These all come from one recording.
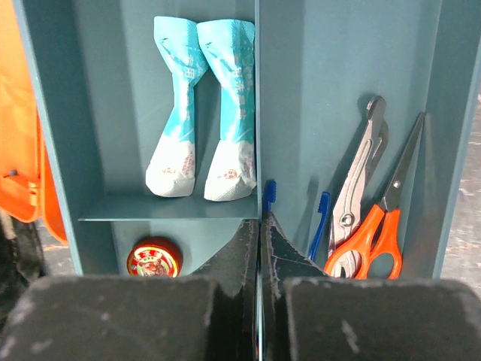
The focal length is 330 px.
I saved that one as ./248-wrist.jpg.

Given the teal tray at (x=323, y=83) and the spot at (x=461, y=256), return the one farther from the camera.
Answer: the spot at (x=461, y=256)
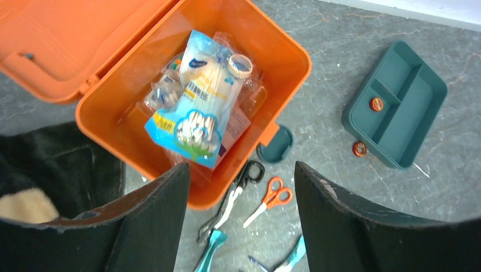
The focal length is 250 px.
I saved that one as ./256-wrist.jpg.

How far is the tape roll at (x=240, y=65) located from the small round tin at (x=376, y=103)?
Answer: 275 mm
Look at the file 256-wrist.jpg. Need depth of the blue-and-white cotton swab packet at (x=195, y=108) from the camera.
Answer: 291 mm
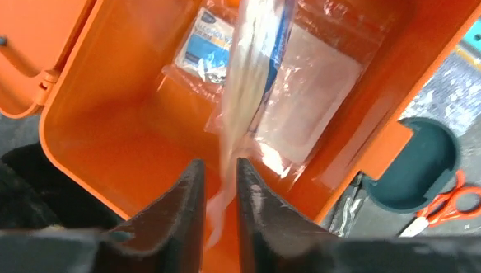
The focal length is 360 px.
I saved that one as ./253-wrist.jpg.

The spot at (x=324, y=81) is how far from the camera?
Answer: 268 mm
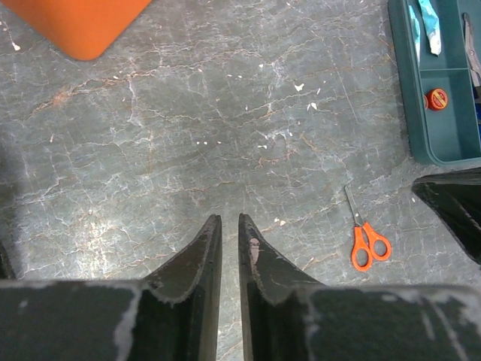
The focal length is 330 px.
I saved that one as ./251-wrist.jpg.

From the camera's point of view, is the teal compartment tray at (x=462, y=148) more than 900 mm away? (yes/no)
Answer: no
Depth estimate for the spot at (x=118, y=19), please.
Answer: 271 mm
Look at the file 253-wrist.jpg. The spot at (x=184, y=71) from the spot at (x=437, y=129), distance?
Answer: 190 mm
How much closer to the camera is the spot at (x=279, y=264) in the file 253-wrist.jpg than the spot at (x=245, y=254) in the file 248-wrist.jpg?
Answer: 50 mm
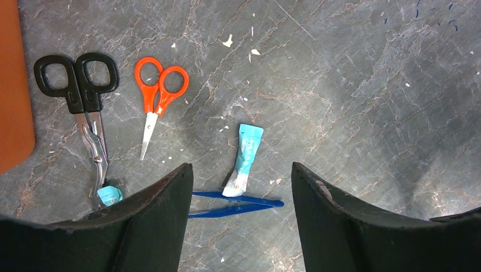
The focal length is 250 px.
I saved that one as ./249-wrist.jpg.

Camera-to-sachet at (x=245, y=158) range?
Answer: 230 mm
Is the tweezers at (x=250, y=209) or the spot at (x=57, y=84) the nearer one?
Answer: the spot at (x=57, y=84)
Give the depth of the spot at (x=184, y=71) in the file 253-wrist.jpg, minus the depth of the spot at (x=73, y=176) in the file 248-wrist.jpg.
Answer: 156 mm
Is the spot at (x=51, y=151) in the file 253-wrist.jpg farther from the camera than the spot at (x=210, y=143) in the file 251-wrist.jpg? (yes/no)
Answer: no
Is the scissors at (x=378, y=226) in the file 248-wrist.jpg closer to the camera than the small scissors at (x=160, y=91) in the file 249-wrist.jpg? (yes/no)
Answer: yes
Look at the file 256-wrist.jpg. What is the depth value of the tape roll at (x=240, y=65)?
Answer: 337 mm
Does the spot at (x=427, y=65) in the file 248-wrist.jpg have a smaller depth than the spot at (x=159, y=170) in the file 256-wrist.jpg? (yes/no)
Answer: yes
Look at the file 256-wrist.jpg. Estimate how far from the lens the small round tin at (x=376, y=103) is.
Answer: 451 mm
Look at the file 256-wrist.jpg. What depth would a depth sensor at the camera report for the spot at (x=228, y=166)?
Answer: 297 mm
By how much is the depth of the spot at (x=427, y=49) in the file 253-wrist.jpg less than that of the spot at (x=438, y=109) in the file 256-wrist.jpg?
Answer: 301 mm
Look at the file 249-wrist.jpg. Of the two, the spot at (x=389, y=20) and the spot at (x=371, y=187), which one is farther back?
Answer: the spot at (x=371, y=187)
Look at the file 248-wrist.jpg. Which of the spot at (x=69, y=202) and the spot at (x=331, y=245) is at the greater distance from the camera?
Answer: the spot at (x=331, y=245)
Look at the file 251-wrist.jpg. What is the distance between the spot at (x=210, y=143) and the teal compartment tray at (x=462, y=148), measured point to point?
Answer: 304 mm
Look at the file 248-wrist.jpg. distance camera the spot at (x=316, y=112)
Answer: 141 mm
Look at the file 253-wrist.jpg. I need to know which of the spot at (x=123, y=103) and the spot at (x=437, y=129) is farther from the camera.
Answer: the spot at (x=123, y=103)
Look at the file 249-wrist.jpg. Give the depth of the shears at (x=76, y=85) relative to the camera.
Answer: 199 mm
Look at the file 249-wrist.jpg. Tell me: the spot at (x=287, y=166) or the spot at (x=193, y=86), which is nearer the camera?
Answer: the spot at (x=193, y=86)
